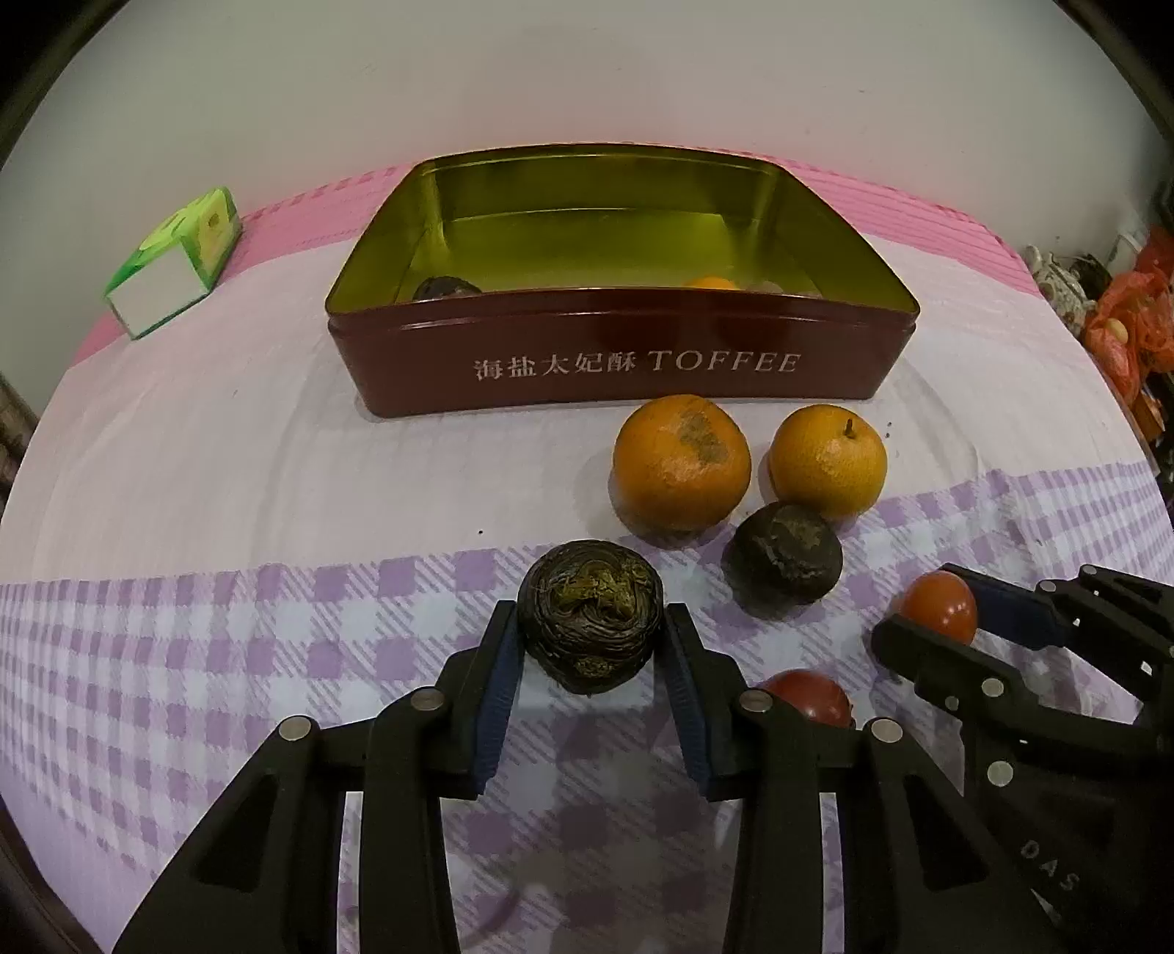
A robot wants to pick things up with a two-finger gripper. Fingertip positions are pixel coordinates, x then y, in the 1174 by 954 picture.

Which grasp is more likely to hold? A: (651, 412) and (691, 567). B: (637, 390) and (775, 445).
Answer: A

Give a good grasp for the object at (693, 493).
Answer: [[609, 435], [757, 500]]

